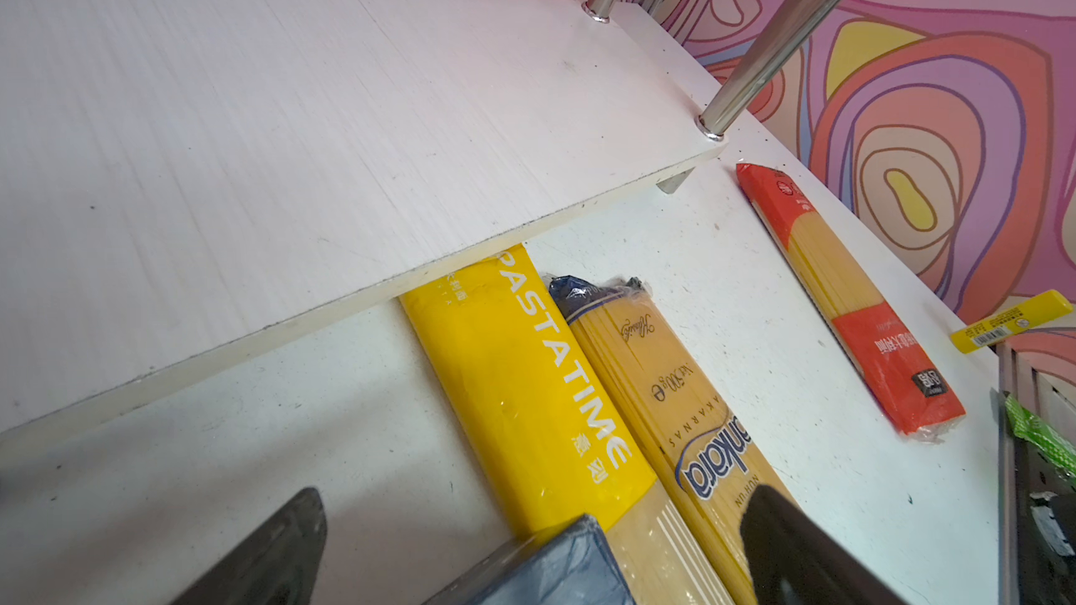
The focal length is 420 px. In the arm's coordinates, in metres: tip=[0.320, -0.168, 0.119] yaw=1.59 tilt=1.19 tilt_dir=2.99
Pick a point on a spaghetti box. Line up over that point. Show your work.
Spaghetti box: at (542, 600)
Going straight down, the gripper lands at: (423, 578)
Error right in the picture ~ 0.020 m
Error up in the picture ~ -0.011 m
Picture right, in the arm's axes = (cos(yaw), sin(yaw)) = (cos(1.59), sin(1.59)) = (-0.019, 1.000)
Picture up, in the arm's axes = (-sin(yaw), cos(yaw)) = (-1.000, -0.019)
Move = error right * picture right + error up * picture up = 0.020 * (-0.019, 1.000) + (-0.011) * (-1.000, -0.019) = (0.011, 0.020) m
Target = tip + move = (0.320, -0.168) + (0.011, 0.020) = (0.331, -0.148) m
Distance to move = sqrt(0.011**2 + 0.020**2) = 0.023 m
Lined up before the move (within 0.02 m)? 0.023 >= 0.02, so no
